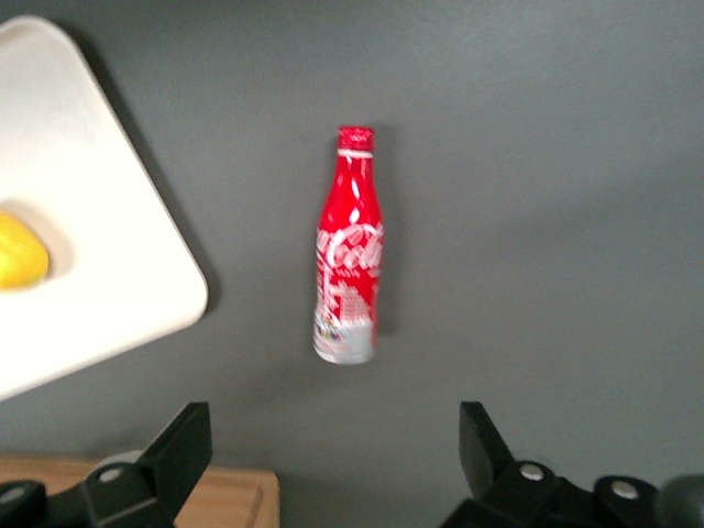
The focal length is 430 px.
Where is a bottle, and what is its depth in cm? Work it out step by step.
Pixel: (350, 248)
Opposite edges: (340, 363), (358, 128)
Size in the image = sqrt((358 - 340)^2 + (363 - 128)^2) = 236 px
Actual size ≈ 18.7 cm
Distance from the camera = focal length * actual size / size in the image = 430 * 18.7 / 236 = 34.1 cm
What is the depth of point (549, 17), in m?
0.318
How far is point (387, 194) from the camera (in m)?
0.359
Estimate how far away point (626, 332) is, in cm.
39.3
